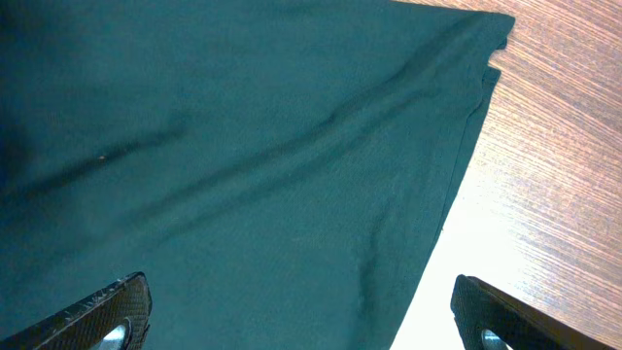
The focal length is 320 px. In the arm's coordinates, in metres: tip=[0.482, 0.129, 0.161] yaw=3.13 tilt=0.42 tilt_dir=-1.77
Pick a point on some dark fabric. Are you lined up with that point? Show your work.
Dark fabric: at (240, 134)
Where the gripper would land: (292, 214)
Offset right in the picture ≈ -0.042 m
Offset up in the picture ≈ 0.065 m
Picture right, in the arm's axes = (cos(yaw), sin(yaw)) = (cos(3.13), sin(3.13)) = (-1.000, 0.012)
Picture up, in the arm's axes = (-sin(yaw), cos(yaw)) = (-0.012, -1.000)
Move = offset right × picture right + offset up × picture up = -0.042 × (-1.000, 0.012) + 0.065 × (-0.012, -1.000) = (0.041, -0.066) m
Target = tip + move = (0.482, 0.129) + (0.041, -0.066) = (0.523, 0.063) m
Distance to move = √(0.041² + (-0.066)²) = 0.078 m
Lined up (within 0.02 m)? 0.078 ≥ 0.02, so no
